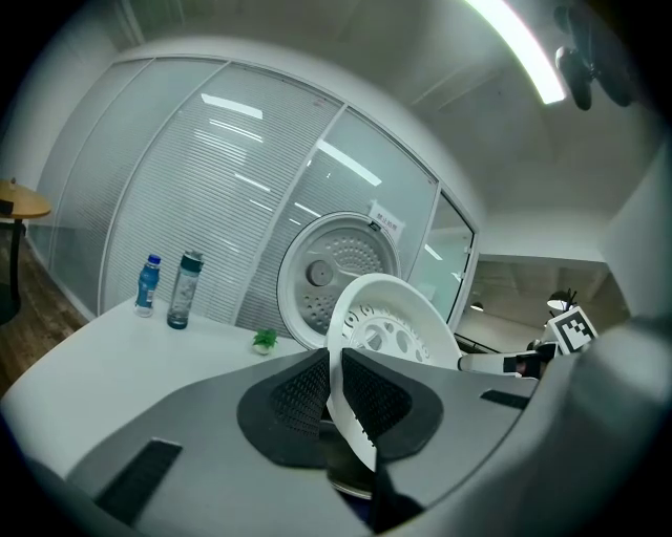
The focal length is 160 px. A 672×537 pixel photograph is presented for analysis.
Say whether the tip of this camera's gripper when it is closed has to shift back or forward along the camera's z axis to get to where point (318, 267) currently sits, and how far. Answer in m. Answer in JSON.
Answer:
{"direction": "forward", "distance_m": 0.149}

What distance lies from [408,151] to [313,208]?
41.22 inches

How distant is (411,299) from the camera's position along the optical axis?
0.622 feet

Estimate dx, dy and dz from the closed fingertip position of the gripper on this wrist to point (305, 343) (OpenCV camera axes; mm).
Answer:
(-59, 68, 141)

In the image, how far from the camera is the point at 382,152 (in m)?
1.08

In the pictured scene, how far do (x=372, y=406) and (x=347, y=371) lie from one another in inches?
1.18

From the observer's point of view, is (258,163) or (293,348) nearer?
(293,348)

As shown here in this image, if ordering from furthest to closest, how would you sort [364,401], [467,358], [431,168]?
[431,168]
[467,358]
[364,401]

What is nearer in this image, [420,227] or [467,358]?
[467,358]

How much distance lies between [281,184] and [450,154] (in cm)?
190.9

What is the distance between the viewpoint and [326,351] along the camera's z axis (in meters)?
0.10

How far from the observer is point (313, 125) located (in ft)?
2.88

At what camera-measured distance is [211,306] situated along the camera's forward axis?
0.79 meters

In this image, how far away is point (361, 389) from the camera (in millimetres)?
85

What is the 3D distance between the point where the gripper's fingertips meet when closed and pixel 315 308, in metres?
0.17

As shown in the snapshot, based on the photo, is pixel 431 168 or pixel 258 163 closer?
pixel 258 163

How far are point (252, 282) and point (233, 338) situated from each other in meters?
0.42

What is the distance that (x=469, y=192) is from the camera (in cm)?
151.6

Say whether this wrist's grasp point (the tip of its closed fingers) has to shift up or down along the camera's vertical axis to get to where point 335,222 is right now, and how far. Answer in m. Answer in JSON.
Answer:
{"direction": "up", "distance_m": 0.135}

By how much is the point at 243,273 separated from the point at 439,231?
178.4 cm

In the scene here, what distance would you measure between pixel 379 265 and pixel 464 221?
80.77 inches

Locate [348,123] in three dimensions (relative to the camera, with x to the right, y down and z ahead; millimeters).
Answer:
(97, -1138, 961)

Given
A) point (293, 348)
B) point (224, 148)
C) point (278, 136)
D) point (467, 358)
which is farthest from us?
point (278, 136)

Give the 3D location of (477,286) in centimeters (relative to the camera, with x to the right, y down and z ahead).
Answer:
(435.9, 48.6, 394.5)

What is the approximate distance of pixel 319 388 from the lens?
0.306 ft

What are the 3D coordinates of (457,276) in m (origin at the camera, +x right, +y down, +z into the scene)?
(1.480, 0.064, 1.663)

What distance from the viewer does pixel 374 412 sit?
0.07m
